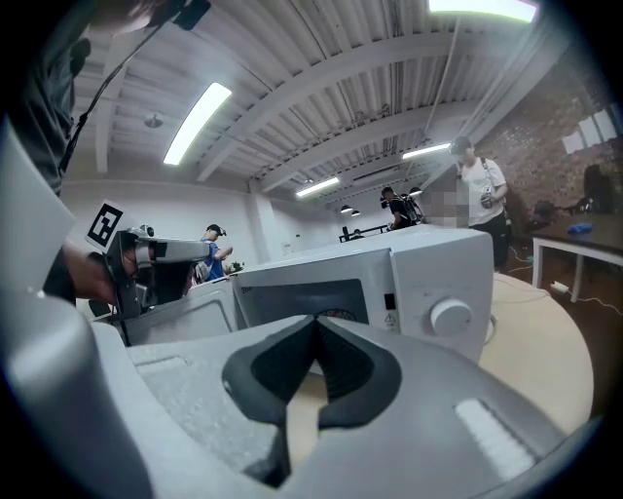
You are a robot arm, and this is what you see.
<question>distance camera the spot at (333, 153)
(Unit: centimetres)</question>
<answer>Looks like 260.3 cm.</answer>
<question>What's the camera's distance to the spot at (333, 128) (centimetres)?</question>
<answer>226.0 cm.</answer>
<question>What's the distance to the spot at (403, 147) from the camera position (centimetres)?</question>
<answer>That's 319.3 cm.</answer>
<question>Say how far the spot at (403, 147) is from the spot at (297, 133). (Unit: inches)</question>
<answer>Straight line: 116.3 in.</answer>
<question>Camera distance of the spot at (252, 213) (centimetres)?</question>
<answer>The spot at (252, 213) sits about 333.6 cm away.</answer>
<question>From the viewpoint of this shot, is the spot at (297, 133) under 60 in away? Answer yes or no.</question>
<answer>No</answer>
